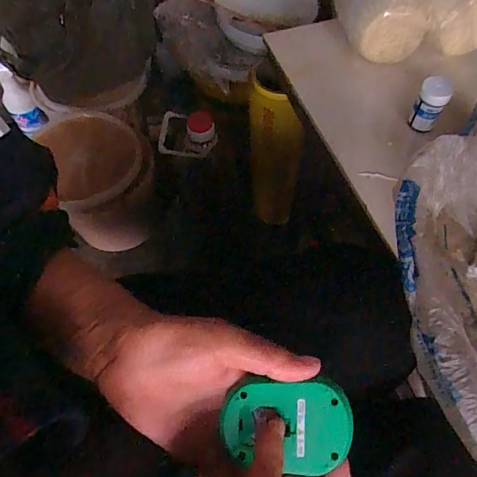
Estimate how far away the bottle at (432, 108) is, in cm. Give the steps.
Edges: (443, 77), (416, 131)
True span: about 6.6 cm
Span in the image = sqrt((443 - 416)^2 + (131 - 77)^2) = 60 px
Focal length: about 410 px
Distance = focal length * true span / span in the image = 410 * 6.6 / 60 = 45.1 cm
